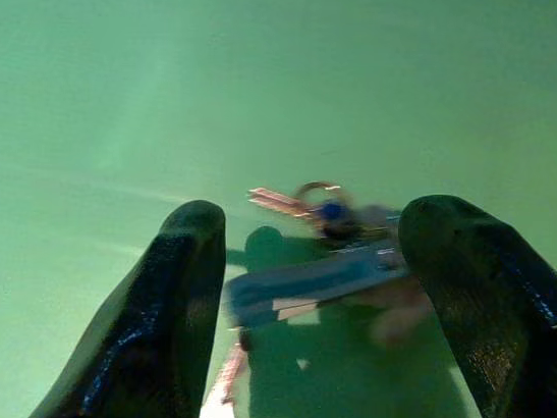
Roughly how far is the blue tag at (321, 275) from point (203, 246) in the actual scene? Answer: Approx. 6.5 cm.
Roughly how far is point (121, 291) from point (32, 270) in the actual scene? Answer: Approx. 9.6 cm.
Roughly how far is point (338, 212) from point (411, 261) in the actual scene? Answer: Approx. 5.3 cm.
